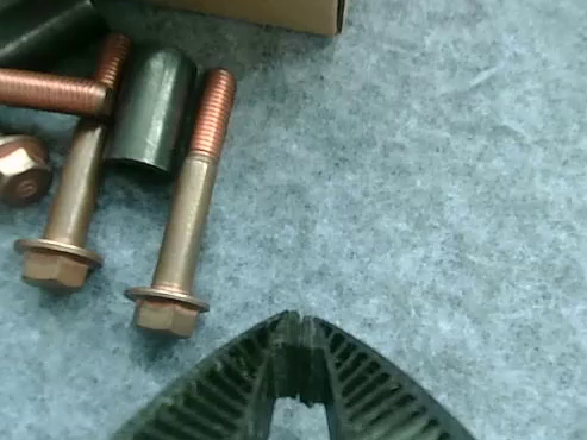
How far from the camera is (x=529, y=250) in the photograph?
145mm

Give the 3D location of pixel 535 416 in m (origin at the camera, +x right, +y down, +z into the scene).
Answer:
(0.062, 0.051, 0.134)

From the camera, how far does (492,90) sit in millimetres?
157

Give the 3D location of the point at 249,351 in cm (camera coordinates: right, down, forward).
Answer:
(-0.9, 2.8, 11.4)

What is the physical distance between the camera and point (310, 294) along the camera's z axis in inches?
5.72

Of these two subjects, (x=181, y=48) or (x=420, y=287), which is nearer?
(x=420, y=287)

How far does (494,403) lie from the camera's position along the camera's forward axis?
0.136 m

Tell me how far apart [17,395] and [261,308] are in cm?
6.5

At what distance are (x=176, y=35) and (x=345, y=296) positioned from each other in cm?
9.4

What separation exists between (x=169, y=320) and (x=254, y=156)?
0.171 ft

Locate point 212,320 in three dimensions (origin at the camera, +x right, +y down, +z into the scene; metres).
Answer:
(-0.021, 0.027, 0.145)

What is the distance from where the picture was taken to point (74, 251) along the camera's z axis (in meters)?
0.137

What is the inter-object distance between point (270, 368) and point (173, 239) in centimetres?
4.7

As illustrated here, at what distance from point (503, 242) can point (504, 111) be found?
0.040 m

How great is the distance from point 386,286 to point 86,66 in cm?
11.0

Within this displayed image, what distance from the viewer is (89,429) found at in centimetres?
14.0

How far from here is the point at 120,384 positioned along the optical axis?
0.467ft

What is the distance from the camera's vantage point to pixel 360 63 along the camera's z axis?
0.162 metres

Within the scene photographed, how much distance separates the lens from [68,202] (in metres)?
0.144

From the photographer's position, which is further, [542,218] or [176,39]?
[176,39]
